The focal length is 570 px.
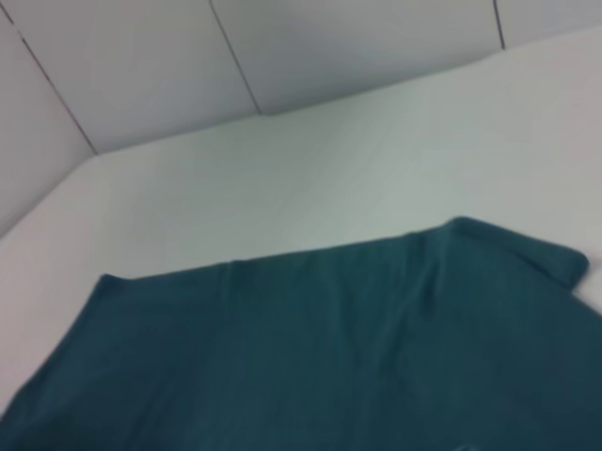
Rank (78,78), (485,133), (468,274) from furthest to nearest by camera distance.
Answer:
1. (78,78)
2. (485,133)
3. (468,274)

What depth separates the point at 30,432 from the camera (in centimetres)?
50.8

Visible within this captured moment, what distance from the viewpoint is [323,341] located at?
46.2cm

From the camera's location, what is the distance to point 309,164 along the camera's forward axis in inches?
29.19

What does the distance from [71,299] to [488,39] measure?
64.2 cm

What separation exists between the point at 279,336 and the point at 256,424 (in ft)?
0.284

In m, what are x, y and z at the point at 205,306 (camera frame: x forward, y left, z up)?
(0.566, 0.100, -0.079)

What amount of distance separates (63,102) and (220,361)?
0.788m

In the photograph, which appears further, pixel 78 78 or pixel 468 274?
pixel 78 78

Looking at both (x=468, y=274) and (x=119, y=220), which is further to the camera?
(x=119, y=220)

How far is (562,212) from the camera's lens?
0.482m

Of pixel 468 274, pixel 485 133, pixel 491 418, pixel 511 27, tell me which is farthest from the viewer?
pixel 511 27

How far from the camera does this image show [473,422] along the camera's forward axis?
35.3 centimetres

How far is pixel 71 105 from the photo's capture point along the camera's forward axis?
1.083 m

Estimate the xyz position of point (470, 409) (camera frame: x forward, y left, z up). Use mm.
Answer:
(361, -103, -114)

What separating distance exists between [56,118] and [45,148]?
0.064 metres

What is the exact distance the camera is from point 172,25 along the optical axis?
0.919m

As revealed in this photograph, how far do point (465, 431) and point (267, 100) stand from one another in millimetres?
705

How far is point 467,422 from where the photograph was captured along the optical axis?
0.354m

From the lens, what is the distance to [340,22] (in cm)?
83.2

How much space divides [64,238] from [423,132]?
1.775ft

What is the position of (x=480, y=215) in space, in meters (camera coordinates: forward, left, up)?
(0.521, -0.158, 0.011)
